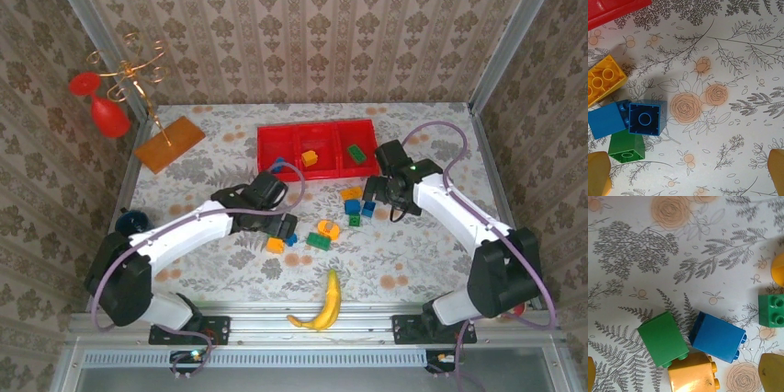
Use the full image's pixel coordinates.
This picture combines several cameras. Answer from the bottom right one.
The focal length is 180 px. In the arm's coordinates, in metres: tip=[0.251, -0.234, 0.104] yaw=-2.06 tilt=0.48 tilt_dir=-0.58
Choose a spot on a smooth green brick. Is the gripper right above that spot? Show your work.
Smooth green brick: pixel (662, 339)
Where the gripper would land: (673, 341)
Error right in the image ≈ -0.009 m
Error up in the image ≈ 0.002 m
Image right, in the arm's axes = (cos(yaw), sin(yaw)) = (cos(-2.06), sin(-2.06)) = (-0.470, -0.883)
Image up, in the arm's axes = (-sin(yaw), cos(yaw)) = (0.883, -0.470)
Move = error right × image right + error up × image up = -0.009 × (-0.470, -0.883) + 0.002 × (0.883, -0.470) = (0.006, 0.007) m
Target = tip + move = (0.251, -0.234) + (0.006, 0.007) = (0.257, -0.227) m
Length of the move = √(0.006² + 0.007²) = 0.009 m
Lined up (within 0.02 m)? 0.009 < 0.02, so yes
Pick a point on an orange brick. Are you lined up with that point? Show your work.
Orange brick: pixel (692, 378)
Where the gripper would land: (673, 341)
Error right in the image ≈ 0.015 m
Error up in the image ≈ -0.033 m
Image right, in the arm's axes = (cos(yaw), sin(yaw)) = (cos(-2.06), sin(-2.06)) = (-0.470, -0.883)
Image up, in the arm's axes = (-sin(yaw), cos(yaw)) = (0.883, -0.470)
Move = error right × image right + error up × image up = 0.015 × (-0.470, -0.883) + (-0.033) × (0.883, -0.470) = (-0.036, 0.002) m
Target = tip + move = (0.251, -0.234) + (-0.036, 0.002) = (0.215, -0.232) m
Length of the move = √((-0.036)² + 0.002²) = 0.036 m
Lined up (within 0.02 m)? 0.036 ≥ 0.02, so no
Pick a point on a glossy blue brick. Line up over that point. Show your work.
Glossy blue brick: pixel (717, 337)
Where the gripper would land: (673, 341)
Error right in the image ≈ 0.038 m
Error up in the image ≈ 0.002 m
Image right, in the arm's axes = (cos(yaw), sin(yaw)) = (cos(-2.06), sin(-2.06)) = (-0.470, -0.883)
Image up, in the arm's axes = (-sin(yaw), cos(yaw)) = (0.883, -0.470)
Move = error right × image right + error up × image up = 0.038 × (-0.470, -0.883) + 0.002 × (0.883, -0.470) = (-0.016, -0.034) m
Target = tip + move = (0.251, -0.234) + (-0.016, -0.034) = (0.235, -0.268) m
Length of the move = √((-0.016)² + (-0.034)²) = 0.038 m
Lined up already (within 0.02 m)? 0.038 ≥ 0.02, so no
